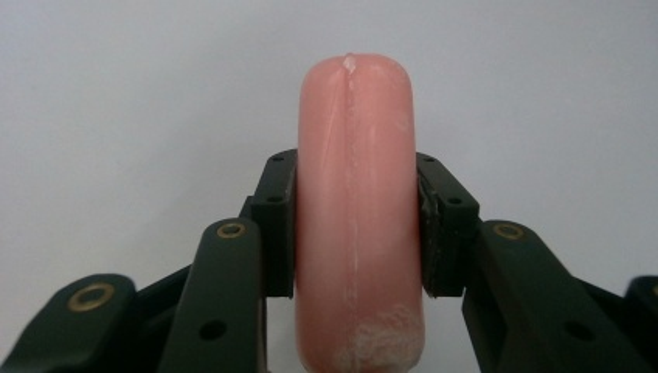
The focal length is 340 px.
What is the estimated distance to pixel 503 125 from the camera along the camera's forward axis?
170 mm

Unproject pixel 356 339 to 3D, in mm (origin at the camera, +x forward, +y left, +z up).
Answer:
(67, -5, -30)

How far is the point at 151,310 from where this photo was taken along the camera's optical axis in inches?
2.61

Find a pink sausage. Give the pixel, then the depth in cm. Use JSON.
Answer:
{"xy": [357, 210], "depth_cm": 7.2}

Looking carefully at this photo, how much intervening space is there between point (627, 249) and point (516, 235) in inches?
5.17

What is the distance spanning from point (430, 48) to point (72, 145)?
18.9 centimetres

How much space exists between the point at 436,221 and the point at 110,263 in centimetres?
14.5

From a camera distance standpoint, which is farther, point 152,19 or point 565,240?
point 152,19

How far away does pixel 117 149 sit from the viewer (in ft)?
0.537

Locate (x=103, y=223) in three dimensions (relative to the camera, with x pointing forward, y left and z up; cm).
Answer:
(15.4, 10.4, -1.7)

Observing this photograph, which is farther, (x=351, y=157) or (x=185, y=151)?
(x=185, y=151)

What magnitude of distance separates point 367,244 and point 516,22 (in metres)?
0.181

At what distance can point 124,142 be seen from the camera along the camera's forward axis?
0.165 meters

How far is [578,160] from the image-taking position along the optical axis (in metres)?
0.167

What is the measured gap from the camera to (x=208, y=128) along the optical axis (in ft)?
0.550

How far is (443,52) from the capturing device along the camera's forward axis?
0.589 ft

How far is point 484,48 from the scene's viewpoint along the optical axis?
7.11 inches
